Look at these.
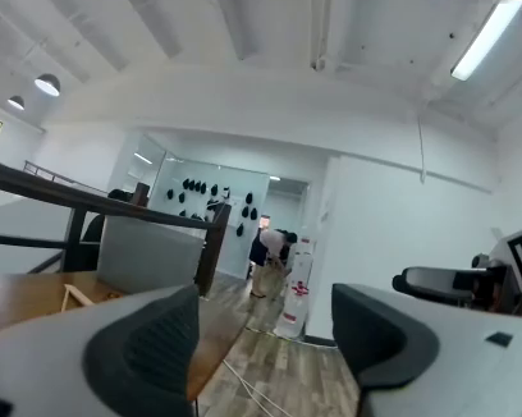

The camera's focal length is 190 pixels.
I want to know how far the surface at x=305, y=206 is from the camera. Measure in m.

4.00 metres

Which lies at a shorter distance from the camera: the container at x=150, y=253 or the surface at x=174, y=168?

the container at x=150, y=253

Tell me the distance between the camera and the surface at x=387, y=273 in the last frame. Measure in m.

1.79 metres

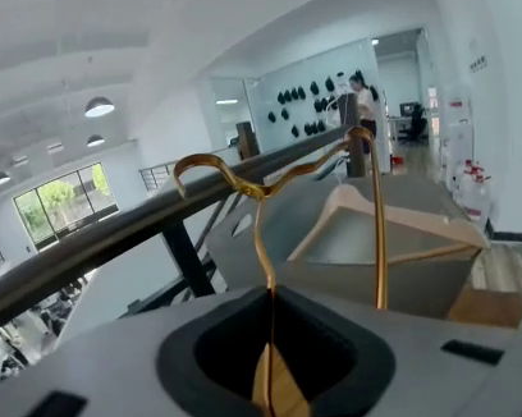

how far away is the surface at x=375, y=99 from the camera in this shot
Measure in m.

2.60 metres

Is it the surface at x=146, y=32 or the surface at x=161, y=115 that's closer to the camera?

the surface at x=146, y=32

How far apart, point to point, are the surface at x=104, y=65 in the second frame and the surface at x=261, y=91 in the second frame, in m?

3.54 metres

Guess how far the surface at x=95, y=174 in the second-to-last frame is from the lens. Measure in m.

3.00 metres

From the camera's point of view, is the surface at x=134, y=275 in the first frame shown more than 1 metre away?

no

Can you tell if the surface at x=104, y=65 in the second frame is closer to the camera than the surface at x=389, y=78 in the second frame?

yes

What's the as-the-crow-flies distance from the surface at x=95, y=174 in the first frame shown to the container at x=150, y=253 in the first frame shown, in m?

3.78 metres

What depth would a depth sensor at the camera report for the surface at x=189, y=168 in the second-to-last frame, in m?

4.56 metres

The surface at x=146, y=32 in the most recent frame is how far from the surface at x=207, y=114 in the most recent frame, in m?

2.22 metres

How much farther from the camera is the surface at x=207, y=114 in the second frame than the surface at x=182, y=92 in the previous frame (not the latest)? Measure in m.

0.45 metres

